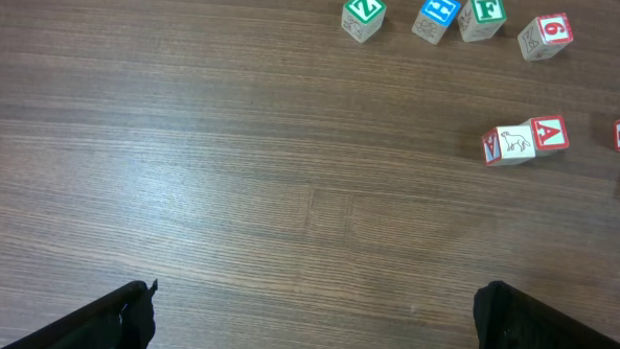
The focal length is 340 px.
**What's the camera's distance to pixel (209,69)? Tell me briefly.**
That's 346 mm.

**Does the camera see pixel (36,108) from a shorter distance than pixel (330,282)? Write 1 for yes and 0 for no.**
0

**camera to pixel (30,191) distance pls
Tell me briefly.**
323 mm.

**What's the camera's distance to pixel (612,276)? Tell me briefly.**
289 mm or so.

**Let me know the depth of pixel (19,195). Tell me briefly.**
That's 323 mm.

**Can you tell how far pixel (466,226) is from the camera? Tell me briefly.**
Around 303 mm.

